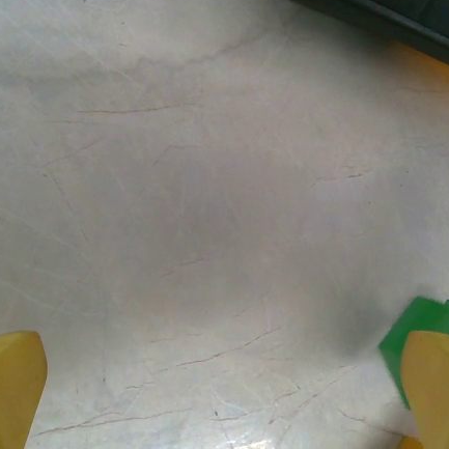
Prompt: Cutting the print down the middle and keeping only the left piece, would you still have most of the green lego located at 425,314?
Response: No.

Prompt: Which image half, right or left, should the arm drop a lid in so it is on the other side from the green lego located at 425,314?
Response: Left.

